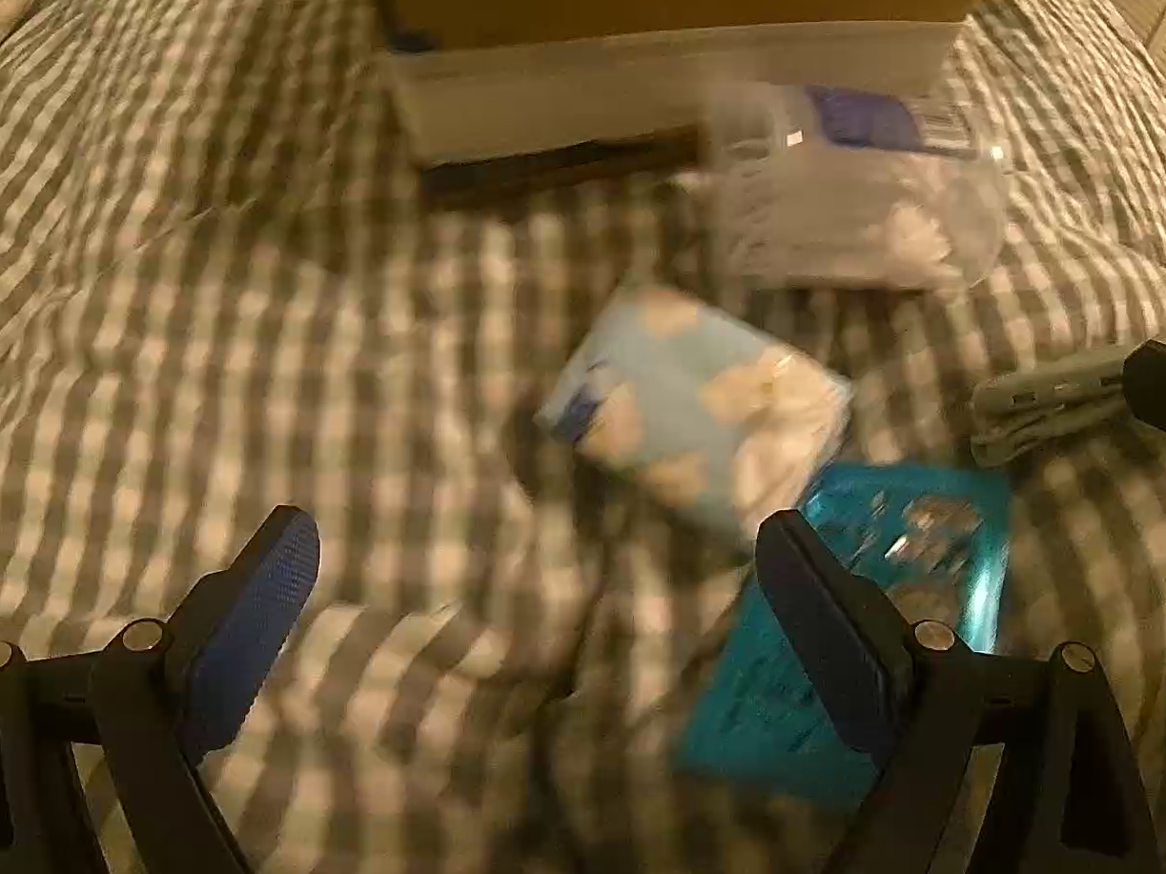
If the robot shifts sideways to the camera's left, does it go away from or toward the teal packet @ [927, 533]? away from
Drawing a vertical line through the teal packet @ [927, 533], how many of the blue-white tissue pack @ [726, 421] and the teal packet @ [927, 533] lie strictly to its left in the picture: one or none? one
